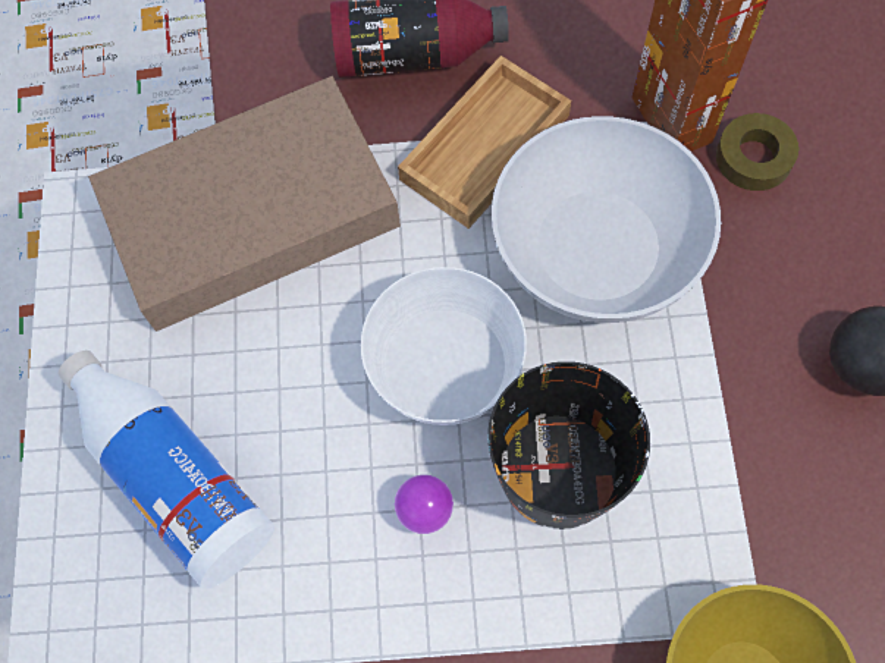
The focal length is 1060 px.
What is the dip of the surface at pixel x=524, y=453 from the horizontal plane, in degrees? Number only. 0
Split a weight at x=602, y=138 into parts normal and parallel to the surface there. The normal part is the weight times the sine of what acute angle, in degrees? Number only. 24
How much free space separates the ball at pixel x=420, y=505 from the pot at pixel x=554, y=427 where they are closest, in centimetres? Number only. 3.6
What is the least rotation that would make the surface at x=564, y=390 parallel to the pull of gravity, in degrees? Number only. 7
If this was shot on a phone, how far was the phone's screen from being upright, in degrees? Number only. 68
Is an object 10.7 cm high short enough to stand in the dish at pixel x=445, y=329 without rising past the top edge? Nope
